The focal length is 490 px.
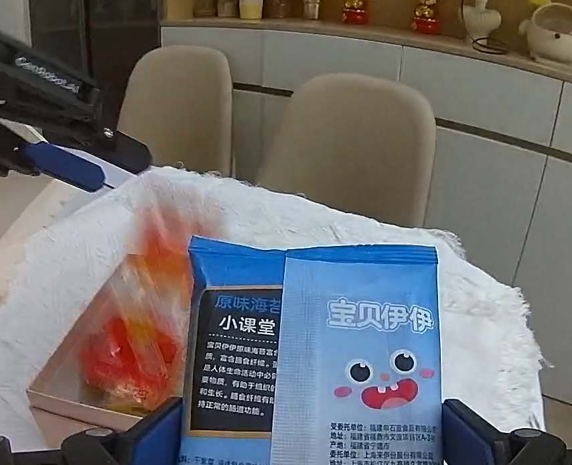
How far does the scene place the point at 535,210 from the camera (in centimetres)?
118.7

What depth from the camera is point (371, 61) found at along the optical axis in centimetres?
126.3

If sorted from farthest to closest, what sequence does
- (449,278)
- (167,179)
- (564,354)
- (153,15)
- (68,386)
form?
(153,15)
(564,354)
(167,179)
(449,278)
(68,386)

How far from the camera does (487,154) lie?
1.198 metres

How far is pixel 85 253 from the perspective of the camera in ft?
1.970

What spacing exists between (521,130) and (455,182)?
23.2 centimetres

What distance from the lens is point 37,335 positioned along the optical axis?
463mm

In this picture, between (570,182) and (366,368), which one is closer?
(366,368)

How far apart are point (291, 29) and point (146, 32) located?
1.935 feet

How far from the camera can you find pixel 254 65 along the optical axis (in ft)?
4.732

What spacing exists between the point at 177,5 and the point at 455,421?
172.3 cm

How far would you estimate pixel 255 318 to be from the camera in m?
0.139

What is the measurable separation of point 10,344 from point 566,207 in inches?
48.36

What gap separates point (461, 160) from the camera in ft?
4.079

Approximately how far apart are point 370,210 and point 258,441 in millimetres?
981

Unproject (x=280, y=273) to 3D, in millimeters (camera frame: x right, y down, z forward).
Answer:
(-1, 12, 147)

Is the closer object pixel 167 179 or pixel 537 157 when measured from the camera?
pixel 167 179

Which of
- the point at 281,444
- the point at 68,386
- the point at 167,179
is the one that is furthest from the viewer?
the point at 167,179

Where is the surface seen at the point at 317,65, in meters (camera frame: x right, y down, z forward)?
(0.083, -0.468, 1.343)

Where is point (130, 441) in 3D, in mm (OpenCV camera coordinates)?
(-34, 44, 97)

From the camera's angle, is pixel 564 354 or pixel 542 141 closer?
pixel 542 141

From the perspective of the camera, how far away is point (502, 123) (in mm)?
1151

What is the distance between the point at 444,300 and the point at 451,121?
2.690 feet
